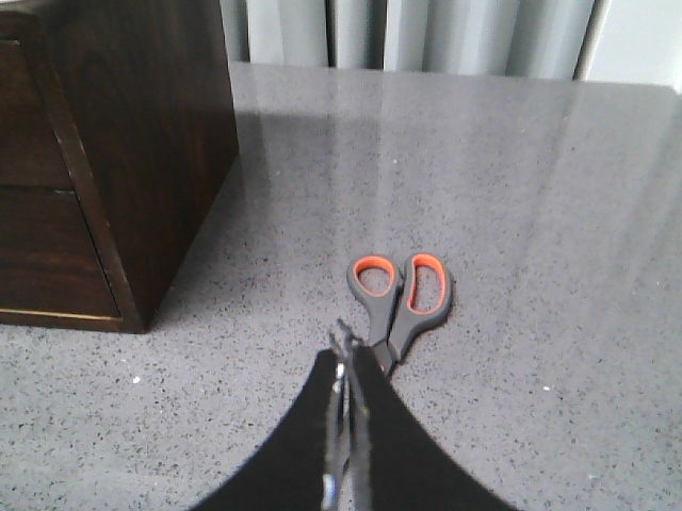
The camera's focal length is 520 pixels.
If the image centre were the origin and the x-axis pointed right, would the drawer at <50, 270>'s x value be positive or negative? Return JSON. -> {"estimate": "negative"}
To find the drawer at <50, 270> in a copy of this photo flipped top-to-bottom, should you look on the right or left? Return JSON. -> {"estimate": "left"}
